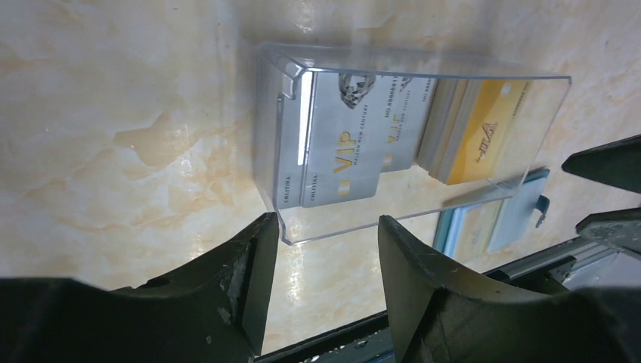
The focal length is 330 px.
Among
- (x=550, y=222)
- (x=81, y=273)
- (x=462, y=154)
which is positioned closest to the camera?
(x=81, y=273)

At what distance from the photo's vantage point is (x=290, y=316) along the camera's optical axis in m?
0.316

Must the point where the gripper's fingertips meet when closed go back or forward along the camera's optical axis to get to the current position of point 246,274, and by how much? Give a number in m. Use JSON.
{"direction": "back", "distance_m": 0.057}

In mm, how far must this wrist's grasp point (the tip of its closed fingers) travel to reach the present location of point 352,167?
63

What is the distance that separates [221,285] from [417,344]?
5.0 cm

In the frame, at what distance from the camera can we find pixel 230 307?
0.079 m

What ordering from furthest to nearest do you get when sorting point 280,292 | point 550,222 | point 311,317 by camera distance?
point 550,222 → point 311,317 → point 280,292

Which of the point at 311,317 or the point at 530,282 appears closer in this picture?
the point at 311,317

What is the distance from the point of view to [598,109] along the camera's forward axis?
0.369 metres

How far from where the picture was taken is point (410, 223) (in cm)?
32.3

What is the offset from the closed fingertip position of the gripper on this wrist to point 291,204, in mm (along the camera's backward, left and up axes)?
(-51, 21, 5)

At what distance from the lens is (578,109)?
0.351 m

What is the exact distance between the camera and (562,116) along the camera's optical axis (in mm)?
346

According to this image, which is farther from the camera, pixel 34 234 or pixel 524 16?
pixel 524 16

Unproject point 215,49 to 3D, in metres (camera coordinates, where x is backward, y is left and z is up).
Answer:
(-0.171, 0.058, 0.069)

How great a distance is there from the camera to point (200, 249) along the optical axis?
0.231m

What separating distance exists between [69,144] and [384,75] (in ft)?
0.547

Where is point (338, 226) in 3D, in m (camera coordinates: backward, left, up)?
(-0.281, -0.011, -0.039)

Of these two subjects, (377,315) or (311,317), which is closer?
(311,317)

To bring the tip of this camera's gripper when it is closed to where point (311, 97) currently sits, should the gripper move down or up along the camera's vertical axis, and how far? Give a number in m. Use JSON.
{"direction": "up", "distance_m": 0.062}

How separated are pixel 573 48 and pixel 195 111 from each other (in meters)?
0.332

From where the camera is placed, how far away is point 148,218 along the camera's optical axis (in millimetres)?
202

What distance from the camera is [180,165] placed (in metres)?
0.194

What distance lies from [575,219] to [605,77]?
0.256m

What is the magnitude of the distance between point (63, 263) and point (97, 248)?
2.0cm

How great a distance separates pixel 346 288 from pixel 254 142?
19.6 centimetres

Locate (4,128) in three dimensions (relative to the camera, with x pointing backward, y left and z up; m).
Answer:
(-0.149, 0.149, 0.025)
